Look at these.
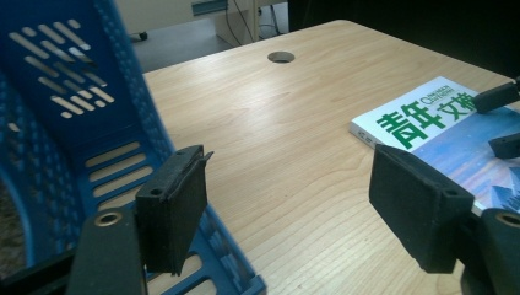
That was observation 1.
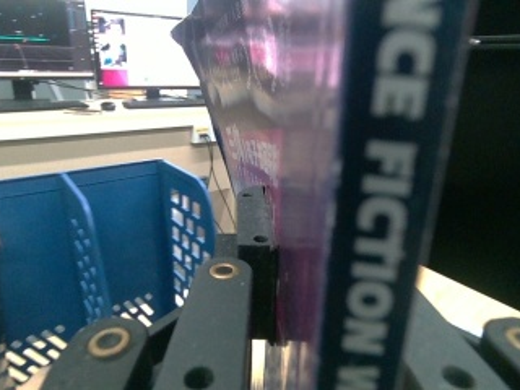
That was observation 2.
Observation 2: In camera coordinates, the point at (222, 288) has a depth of 0.070 m.
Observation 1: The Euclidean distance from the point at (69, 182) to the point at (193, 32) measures 2.152 m.
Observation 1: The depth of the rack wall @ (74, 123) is 0.271 m.
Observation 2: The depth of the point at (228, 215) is 1.912 m.
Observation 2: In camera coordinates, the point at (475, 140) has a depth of 1.212 m.
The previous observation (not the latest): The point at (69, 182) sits 0.237 m from the camera.
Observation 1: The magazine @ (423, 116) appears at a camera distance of 0.320 m.
